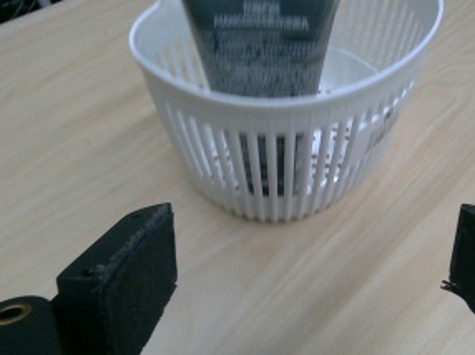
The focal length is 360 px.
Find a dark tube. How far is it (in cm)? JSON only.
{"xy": [256, 43], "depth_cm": 13.9}
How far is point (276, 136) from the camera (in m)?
0.15
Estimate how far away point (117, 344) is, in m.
0.07
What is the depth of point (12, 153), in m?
0.26
